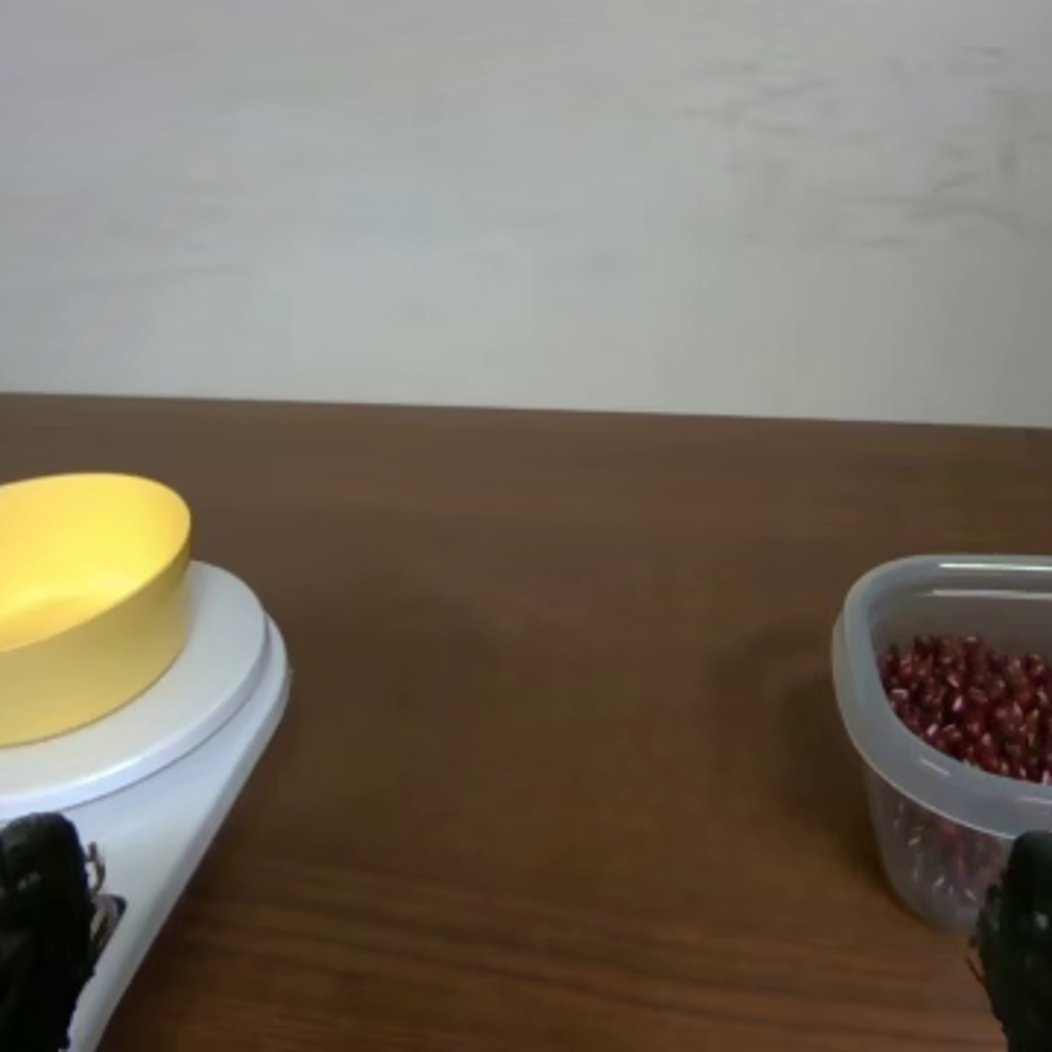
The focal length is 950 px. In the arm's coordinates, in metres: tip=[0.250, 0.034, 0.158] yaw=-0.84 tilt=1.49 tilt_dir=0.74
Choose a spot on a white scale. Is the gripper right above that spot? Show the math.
White scale: pixel (138, 775)
Where the gripper would land: below the image
Gap right in the image ≈ -0.140 m
Gap up in the image ≈ 0.160 m
Image right, in the arm's axes = (cos(yaw), sin(yaw)) = (cos(-0.84), sin(-0.84)) = (0.667, -0.745)
Image up, in the arm's axes = (-sin(yaw), cos(yaw)) = (0.745, 0.667)
Move = gap right * image right + gap up * image up = -0.140 * (0.667, -0.745) + 0.160 * (0.745, 0.667) = (0.026, 0.211) m
Target = tip + move = (0.250, 0.034) + (0.026, 0.211) = (0.276, 0.245) m
Length of the move = sqrt(0.026^2 + 0.211^2) = 0.213 m
Lined up (within 0.02 m)? 0.213 >= 0.02, so no
